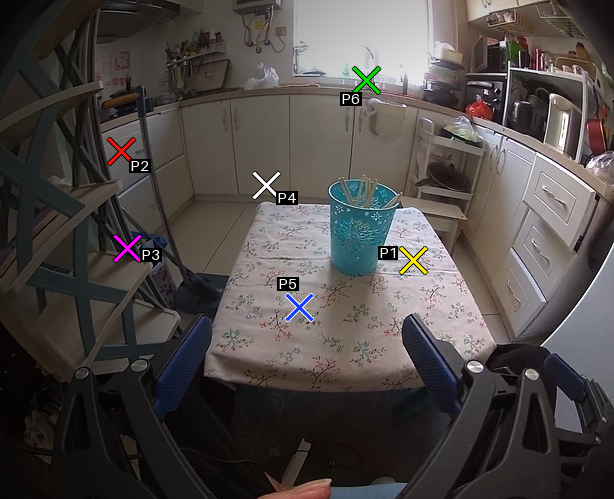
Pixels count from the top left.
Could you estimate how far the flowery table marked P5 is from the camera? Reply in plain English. It's about 40.4 centimetres away.
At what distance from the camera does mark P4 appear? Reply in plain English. Close to 153.0 centimetres.
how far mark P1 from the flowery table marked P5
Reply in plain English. Looks like 29.3 centimetres.
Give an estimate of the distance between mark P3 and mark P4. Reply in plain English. Roughly 123.8 centimetres in a straight line.
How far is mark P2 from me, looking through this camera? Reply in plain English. About 83.3 centimetres.
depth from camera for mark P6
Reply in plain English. 144.3 centimetres.
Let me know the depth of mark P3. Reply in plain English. I'd estimate 37.1 centimetres.
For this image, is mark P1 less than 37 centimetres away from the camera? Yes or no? No
